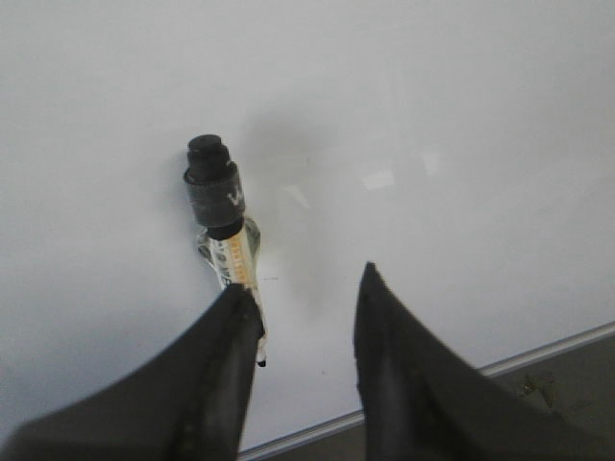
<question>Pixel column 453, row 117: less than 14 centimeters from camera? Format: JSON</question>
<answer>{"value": false}</answer>
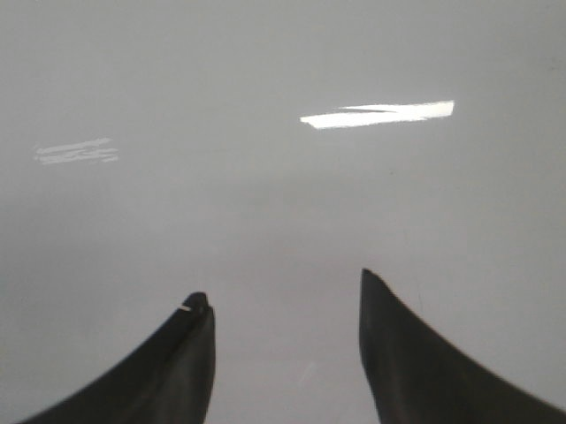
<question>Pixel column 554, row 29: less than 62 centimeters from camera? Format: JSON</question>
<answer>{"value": true}</answer>
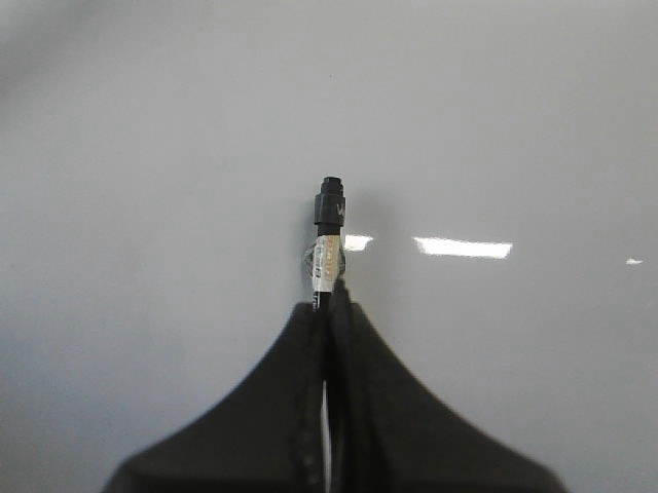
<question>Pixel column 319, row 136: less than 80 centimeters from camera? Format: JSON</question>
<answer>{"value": true}</answer>
